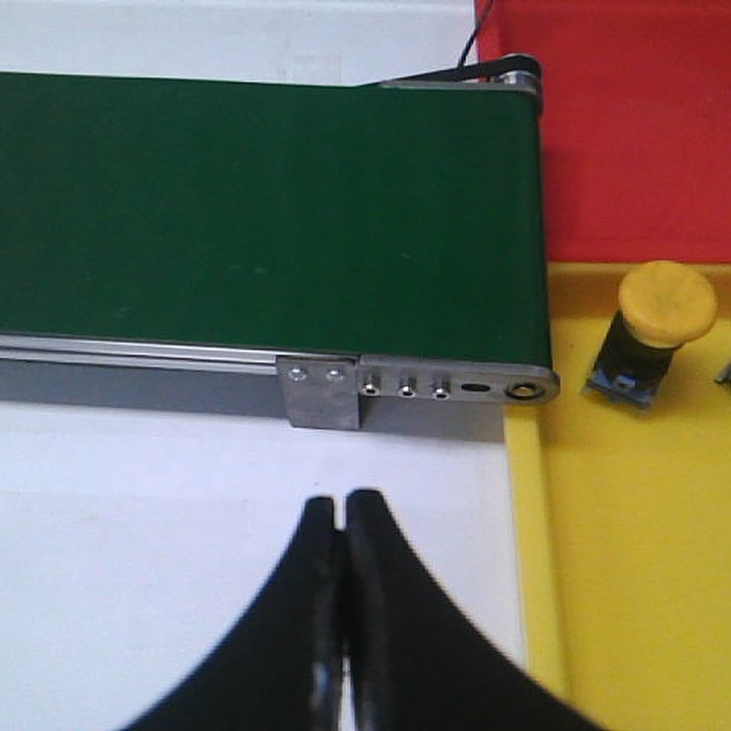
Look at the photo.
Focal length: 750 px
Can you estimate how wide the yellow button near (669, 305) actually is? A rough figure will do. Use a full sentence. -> The width of the yellow button near (669, 305) is 0.04 m.
